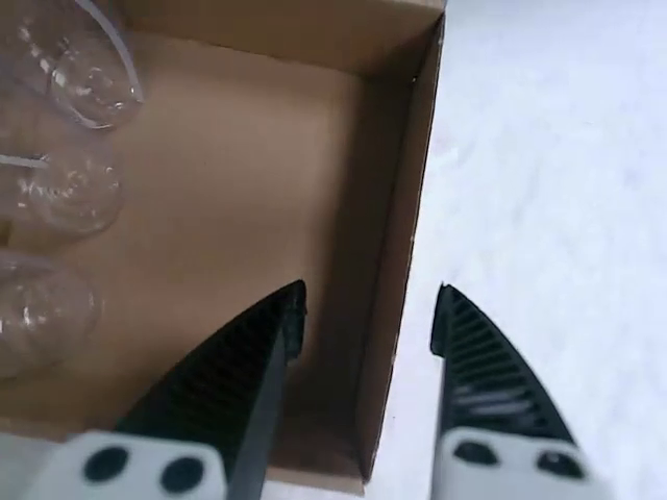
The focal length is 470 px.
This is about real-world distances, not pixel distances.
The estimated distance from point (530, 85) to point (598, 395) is 5 in.
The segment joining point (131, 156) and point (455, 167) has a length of 6 in.
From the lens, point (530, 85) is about 9 in away.
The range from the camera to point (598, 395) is 8 in.
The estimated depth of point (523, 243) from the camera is 8 in.
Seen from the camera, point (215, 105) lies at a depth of 8 in.
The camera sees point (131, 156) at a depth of 8 in.
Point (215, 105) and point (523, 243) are 6 in apart.
